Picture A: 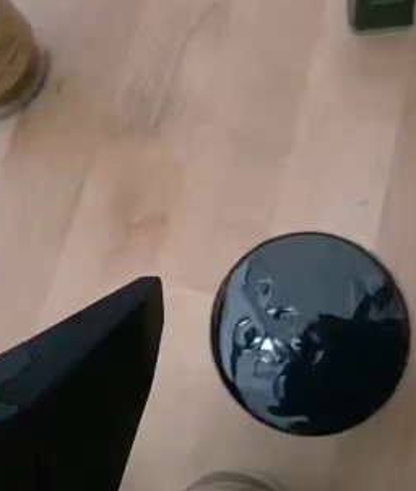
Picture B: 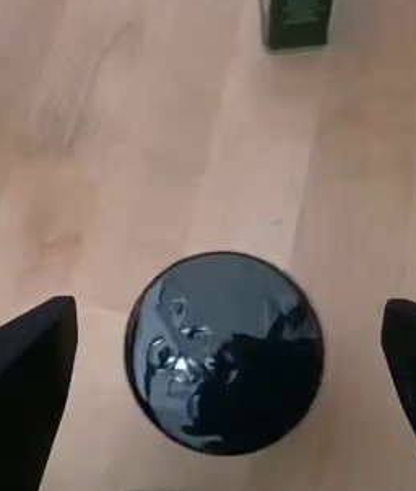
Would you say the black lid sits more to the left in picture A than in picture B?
no
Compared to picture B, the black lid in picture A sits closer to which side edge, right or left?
right
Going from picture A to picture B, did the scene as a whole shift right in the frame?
no
